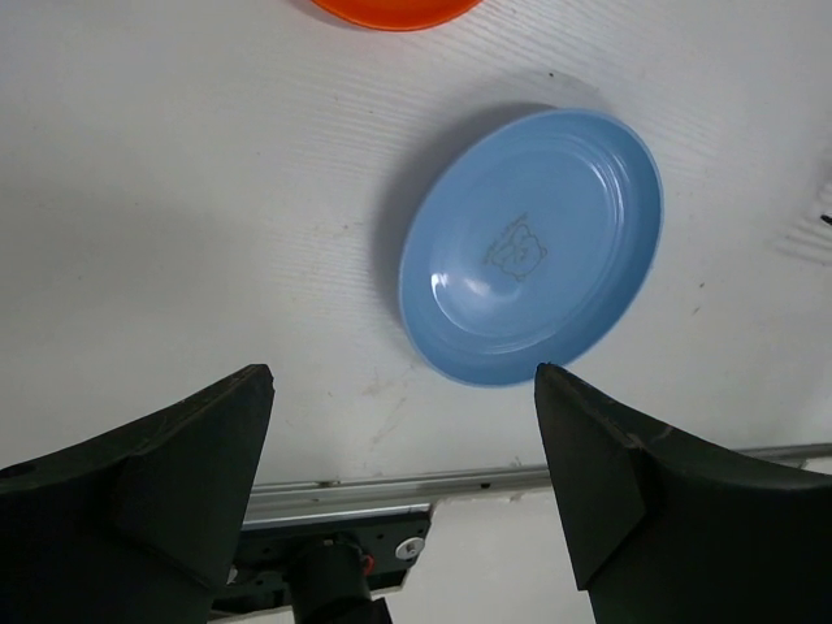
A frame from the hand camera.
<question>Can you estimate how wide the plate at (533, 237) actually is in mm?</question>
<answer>193</answer>
